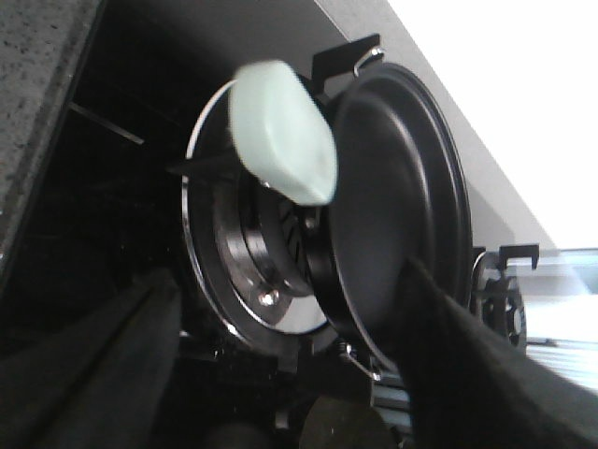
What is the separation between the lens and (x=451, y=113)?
0.606 meters

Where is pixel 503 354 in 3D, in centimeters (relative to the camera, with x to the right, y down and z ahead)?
(3.6, 2.6, 8.1)

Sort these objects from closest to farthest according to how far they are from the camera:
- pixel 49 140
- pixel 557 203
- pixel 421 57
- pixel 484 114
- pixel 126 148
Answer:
pixel 49 140
pixel 126 148
pixel 421 57
pixel 484 114
pixel 557 203

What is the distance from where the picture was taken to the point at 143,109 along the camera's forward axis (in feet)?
0.714

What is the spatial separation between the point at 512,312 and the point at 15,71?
56.9 centimetres

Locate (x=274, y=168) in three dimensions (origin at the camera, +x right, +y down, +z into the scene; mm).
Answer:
(-6, -9, 115)

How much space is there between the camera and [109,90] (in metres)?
0.205

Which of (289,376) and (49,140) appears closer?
(49,140)

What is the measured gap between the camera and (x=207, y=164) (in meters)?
0.191

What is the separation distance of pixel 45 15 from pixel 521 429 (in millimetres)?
212

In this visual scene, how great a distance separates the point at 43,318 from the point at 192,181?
0.085 metres

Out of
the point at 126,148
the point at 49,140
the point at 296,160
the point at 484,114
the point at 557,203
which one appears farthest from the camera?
the point at 557,203

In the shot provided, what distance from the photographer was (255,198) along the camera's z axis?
243 millimetres

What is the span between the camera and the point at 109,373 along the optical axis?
7.8cm

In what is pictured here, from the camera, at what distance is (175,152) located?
0.229m

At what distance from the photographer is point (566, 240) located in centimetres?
112.1

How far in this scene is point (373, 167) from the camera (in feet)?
0.916

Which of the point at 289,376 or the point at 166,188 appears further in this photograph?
the point at 289,376

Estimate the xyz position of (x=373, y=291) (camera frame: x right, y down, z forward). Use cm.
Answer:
(4.1, 4.8, 25.4)

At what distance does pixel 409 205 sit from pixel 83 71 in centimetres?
20.6

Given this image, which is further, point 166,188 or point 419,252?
point 419,252

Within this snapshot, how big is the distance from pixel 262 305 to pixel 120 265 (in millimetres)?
83
